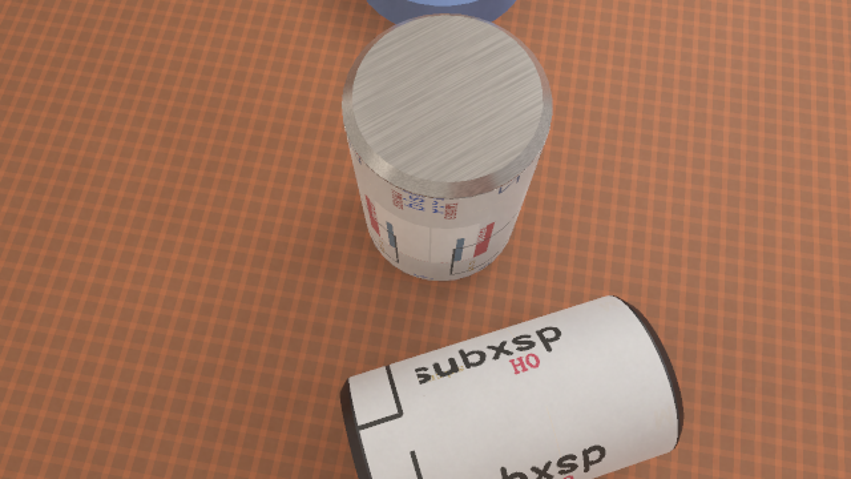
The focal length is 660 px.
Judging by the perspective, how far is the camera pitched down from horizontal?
71 degrees.
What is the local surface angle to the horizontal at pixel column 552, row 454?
36 degrees.
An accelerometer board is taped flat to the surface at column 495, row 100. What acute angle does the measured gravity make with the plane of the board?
90 degrees.
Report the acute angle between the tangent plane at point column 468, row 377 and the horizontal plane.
29 degrees.
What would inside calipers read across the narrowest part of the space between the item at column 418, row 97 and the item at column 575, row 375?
3 cm.
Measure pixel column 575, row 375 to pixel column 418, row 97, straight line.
11 cm.
